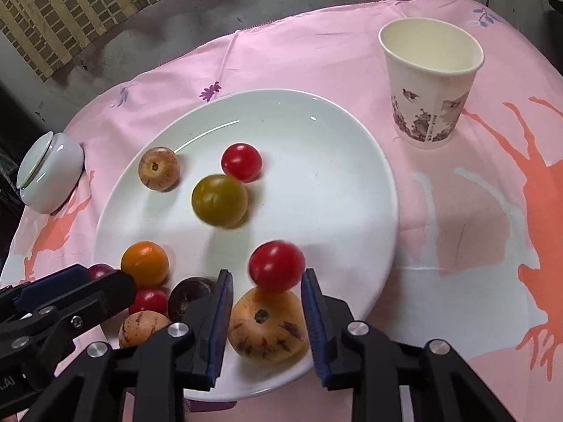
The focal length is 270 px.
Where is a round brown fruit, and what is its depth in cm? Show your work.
Position in the image: (159, 167)
Opposite edges: (159, 146), (159, 191)
Span in pixels = 191 - 146 = 45 px
Physical span ≈ 4.2 cm
Distance from the camera = focal length × physical span / span in pixels = 270 × 4.2 / 45 = 25.2 cm
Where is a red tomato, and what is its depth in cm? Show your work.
Position in the image: (275, 268)
Opposite edges: (248, 266), (305, 266)
Span in pixels = 305 - 248 = 57 px
Physical span ≈ 3.0 cm
Distance from the camera = focal length × physical span / span in pixels = 270 × 3.0 / 57 = 14.2 cm
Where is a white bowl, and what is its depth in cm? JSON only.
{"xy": [49, 171], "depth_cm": 31.0}
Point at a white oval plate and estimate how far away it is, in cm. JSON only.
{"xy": [325, 189], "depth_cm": 19.9}
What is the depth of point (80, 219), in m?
0.301
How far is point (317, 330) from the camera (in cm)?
7.7
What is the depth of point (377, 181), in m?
0.164
